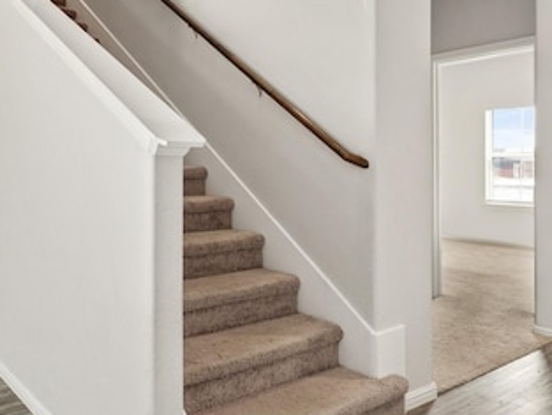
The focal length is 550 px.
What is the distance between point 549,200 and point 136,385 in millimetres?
3279

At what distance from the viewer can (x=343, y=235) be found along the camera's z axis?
9.16ft

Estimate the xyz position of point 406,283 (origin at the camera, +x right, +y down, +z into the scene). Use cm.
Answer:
(60, 36, 283)

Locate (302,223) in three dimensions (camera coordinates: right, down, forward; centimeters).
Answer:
(12, 8, 300)

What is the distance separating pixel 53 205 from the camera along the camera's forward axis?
2.24 metres

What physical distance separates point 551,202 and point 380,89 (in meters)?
2.06

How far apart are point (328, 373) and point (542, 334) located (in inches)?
82.5

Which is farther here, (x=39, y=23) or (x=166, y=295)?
(x=39, y=23)

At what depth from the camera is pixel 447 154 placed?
9048 mm

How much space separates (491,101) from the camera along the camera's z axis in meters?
8.42

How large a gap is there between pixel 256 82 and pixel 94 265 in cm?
144

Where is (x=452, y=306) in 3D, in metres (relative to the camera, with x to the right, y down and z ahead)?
(1.37, 0.77, 4.80)

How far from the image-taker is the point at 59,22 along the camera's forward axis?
2.40 meters

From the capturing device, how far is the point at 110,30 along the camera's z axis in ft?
14.9

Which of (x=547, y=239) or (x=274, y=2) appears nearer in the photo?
(x=274, y=2)

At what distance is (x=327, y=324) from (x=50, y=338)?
132cm

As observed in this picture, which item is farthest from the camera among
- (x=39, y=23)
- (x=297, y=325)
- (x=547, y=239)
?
(x=547, y=239)

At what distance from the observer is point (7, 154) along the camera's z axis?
270 centimetres

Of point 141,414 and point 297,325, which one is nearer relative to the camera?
point 141,414

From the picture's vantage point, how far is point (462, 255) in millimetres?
7490

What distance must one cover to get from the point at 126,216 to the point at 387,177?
4.42 ft

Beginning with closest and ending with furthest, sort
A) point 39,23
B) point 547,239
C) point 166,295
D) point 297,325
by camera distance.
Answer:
point 166,295 → point 39,23 → point 297,325 → point 547,239

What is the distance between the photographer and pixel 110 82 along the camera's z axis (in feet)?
6.26
